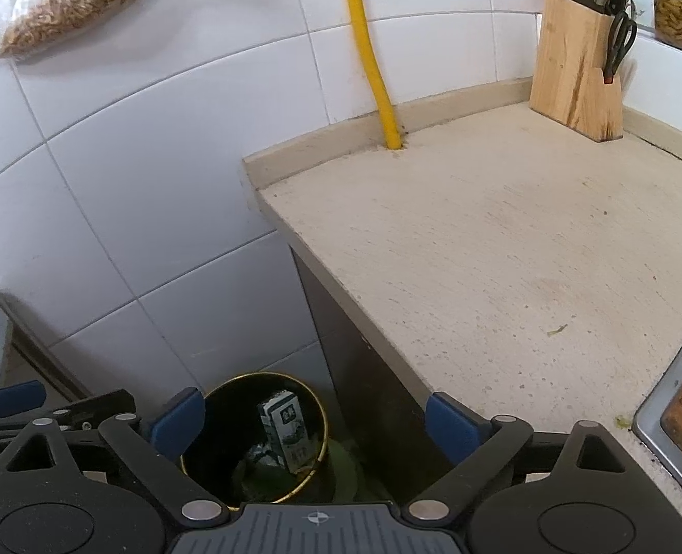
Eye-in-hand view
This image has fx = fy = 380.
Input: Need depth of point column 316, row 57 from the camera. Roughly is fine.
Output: About 42 cm.
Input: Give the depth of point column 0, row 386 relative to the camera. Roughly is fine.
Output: About 26 cm.
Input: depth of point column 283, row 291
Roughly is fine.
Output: About 59 cm.
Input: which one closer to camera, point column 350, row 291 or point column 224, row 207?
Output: Point column 350, row 291.
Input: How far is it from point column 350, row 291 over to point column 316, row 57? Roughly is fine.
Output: About 31 cm.
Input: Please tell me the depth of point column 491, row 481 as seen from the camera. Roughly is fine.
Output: About 6 cm.
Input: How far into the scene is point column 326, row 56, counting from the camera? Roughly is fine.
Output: About 43 cm.
